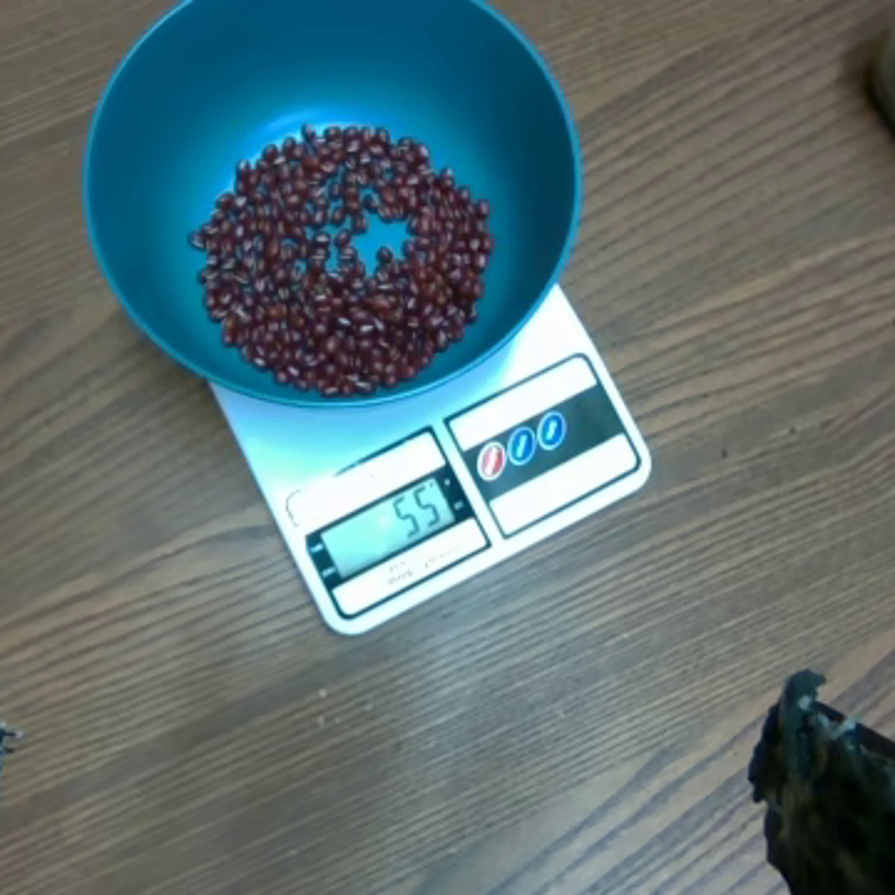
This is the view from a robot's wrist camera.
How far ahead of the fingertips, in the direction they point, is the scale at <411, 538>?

Roughly 21.1 cm

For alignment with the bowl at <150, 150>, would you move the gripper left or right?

Left

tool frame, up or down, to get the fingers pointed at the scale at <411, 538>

Down

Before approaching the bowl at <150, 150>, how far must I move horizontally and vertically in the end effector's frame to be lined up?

8.9 cm to the left, 4.0 cm up

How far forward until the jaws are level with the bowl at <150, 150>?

Roughly 24.8 cm

